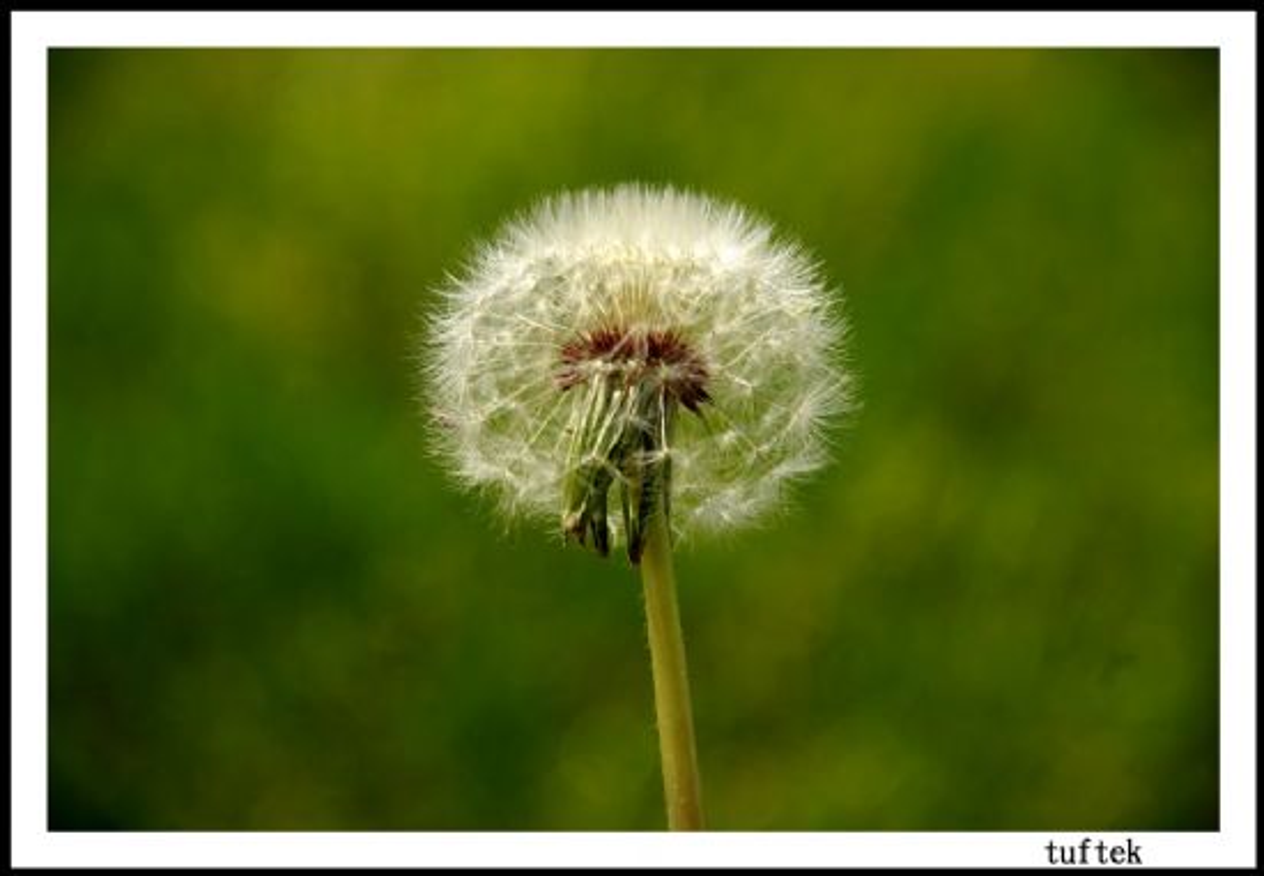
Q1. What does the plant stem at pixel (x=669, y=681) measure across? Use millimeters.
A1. 3 millimeters

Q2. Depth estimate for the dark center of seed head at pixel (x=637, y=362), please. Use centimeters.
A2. 21.5 centimeters

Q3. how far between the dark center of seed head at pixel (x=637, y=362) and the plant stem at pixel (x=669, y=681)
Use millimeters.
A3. 33 millimeters

